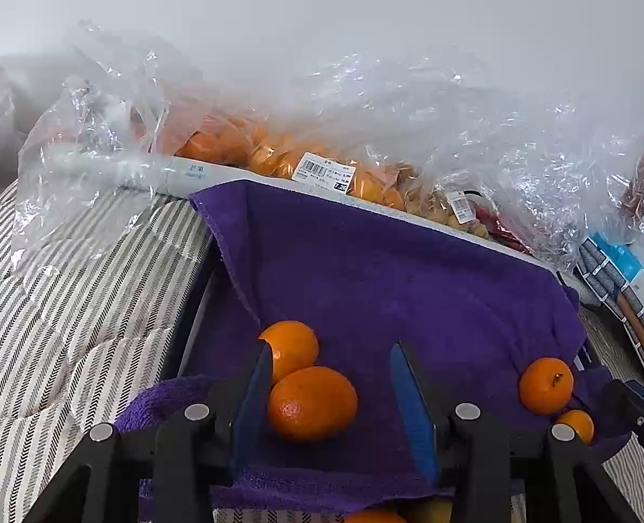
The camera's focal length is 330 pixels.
[request] What's the distance to the spot at (275, 498) from the camera position?
A) 170 mm
B) 106 mm
[reply] B)
[request] I need to know which of the spot at (323, 371) and the spot at (434, 176) is farther from the camera.
A) the spot at (434, 176)
B) the spot at (323, 371)
[reply] A)
[request] Measured from the camera, is the spot at (512, 185) farther than the spot at (139, 454)?
A) No
B) Yes
[reply] B)
[request] how far away is the spot at (358, 302) from the camera in this shot
A) 147 mm
B) 363 mm
C) 231 mm
[reply] C)
[request] depth of the spot at (489, 80)
A) 212 mm
B) 345 mm
[reply] B)
